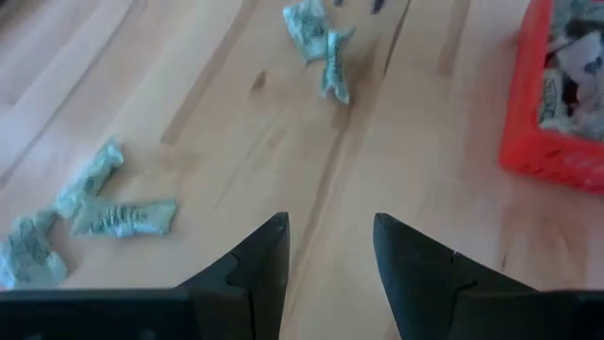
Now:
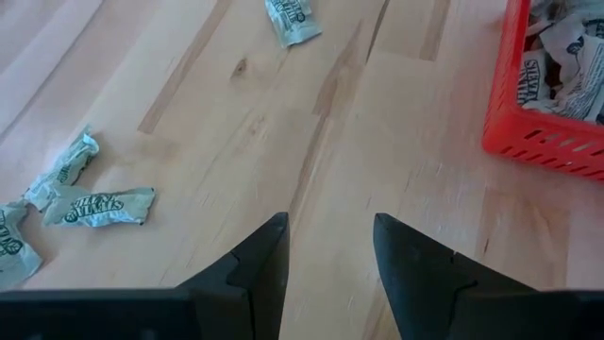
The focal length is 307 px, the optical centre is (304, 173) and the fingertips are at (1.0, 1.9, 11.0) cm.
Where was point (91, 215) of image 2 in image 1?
[116, 226]
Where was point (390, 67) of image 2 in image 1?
[406, 83]
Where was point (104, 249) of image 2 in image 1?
[128, 259]
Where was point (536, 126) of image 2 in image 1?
[555, 146]
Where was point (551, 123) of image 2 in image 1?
[570, 143]
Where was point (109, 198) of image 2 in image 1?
[134, 209]
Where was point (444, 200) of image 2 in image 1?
[462, 217]
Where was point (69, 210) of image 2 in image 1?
[95, 220]
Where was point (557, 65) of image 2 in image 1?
[574, 84]
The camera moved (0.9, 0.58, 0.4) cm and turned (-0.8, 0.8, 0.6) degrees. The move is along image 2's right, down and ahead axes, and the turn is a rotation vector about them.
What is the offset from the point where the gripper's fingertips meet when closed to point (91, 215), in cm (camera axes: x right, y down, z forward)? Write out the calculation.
In image 1: (116, 226)
Lens distortion: small
Without the rotation = (116, 226) rotated by (0.8, -0.8, -0.6) degrees = (111, 224)
Disparity in x = 111 - 91 = 20 px
Pixels from centre = 111 - 304 = -193 px
Depth = (focal length · move right - pixels from centre · move ahead) / disparity = (307 · 0.9 - (-193) · 0.4) / 20 = (276.3 - (-77.2)) / 20 = 353.5 / 20 = 17.7 cm
Right of the camera ≈ -12.5 cm
Down from the camera ≈ 2.5 cm
From the fingertips = (right, down, depth) - fingertips = (-12.5, 2.5, 17.7) - (1.0, 1.9, 11.0) = (-13.5, 0.6, 6.7) cm
Between the fingers? no
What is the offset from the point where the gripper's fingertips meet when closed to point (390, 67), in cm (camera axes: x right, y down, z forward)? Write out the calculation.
In image 1: (406, 83)
Lens distortion: small
Without the rotation = (406, 83) rotated by (0.8, -0.8, -0.6) degrees = (401, 78)
Disparity in x = 401 - 390 = 11 px
Pixels from centre = 401 - 304 = 97 px
Depth = (focal length · move right - pixels from centre · move ahead) / disparity = (307 · 0.9 - 97 · 0.4) / 11 = (276.3 - 38.8) / 11 = 237.5 / 11 = 21.6 cm
Right of the camera = (x - centre x) · depth / focal length = (390 - 304) · 21.6 / 307 = 6.1 cm
Down from the camera = (y - centre y) · depth / focal length = (67 - 173) · 21.6 / 307 = -7.5 cm
From the fingertips = (right, down, depth) - fingertips = (6.1, -7.5, 21.6) - (1.0, 1.9, 11.0) = (5.1, -9.4, 10.6) cm
Between the fingers? no
